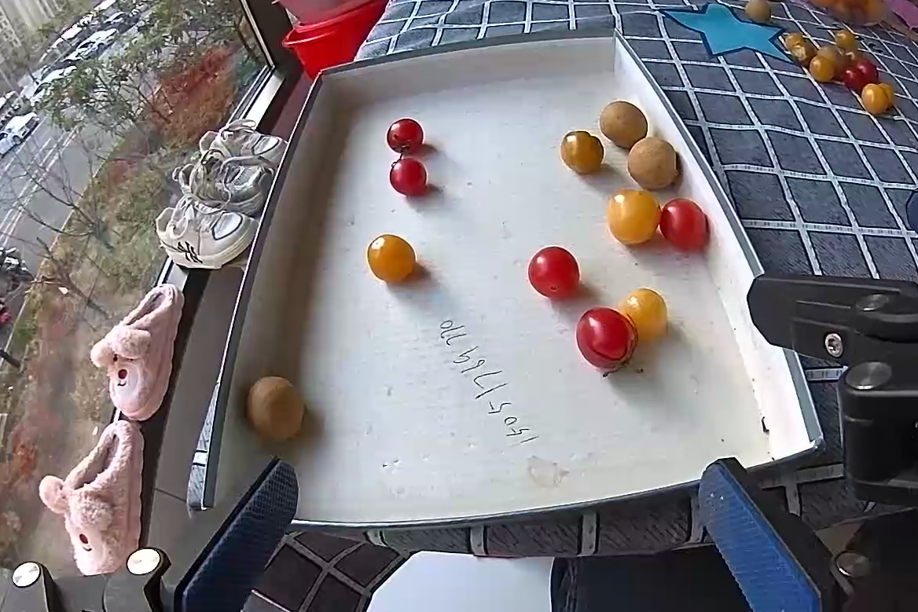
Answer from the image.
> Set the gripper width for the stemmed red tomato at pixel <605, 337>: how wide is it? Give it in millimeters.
24 mm, roughly.
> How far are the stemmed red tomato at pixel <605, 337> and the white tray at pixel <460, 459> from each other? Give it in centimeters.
Roughly 7 cm in a straight line.
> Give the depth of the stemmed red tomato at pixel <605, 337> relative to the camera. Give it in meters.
Its depth is about 0.17 m.
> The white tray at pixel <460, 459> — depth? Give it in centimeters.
The depth is 17 cm.
